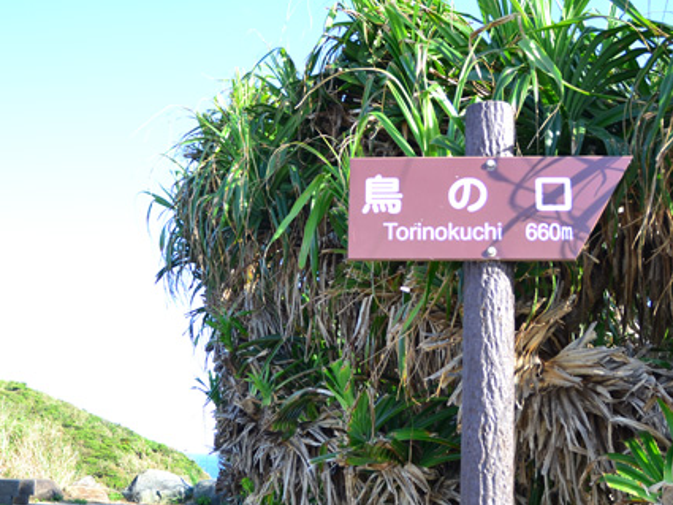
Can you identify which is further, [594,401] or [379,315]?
[379,315]

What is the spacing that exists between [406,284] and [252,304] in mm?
1781

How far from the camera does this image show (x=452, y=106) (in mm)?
3766

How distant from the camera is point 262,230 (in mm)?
5044

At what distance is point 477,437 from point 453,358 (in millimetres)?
820

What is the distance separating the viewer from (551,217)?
2962mm

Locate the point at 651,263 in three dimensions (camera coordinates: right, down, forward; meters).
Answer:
(1.42, 0.05, 3.81)

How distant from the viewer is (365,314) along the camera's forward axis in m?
4.11

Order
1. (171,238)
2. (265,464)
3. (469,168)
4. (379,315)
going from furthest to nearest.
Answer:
(171,238)
(265,464)
(379,315)
(469,168)

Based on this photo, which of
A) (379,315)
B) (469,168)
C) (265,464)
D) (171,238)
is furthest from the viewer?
(171,238)

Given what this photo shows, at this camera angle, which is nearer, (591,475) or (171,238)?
(591,475)

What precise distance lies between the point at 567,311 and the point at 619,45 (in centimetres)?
120

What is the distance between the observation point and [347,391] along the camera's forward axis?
3.89 meters

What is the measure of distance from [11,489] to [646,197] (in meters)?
9.15

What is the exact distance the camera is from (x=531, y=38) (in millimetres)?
3731

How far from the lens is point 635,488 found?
3.04m

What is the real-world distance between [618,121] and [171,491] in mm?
10840

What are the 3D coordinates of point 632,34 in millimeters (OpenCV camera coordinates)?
(1299, -959, 3703)

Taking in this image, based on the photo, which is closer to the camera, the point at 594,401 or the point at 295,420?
the point at 594,401

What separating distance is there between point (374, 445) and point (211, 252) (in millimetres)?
1931

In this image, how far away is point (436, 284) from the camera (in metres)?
3.57

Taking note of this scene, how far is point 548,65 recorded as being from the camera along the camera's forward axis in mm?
3624

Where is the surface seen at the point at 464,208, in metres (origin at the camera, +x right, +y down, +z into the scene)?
(0.45, -0.16, 3.00)
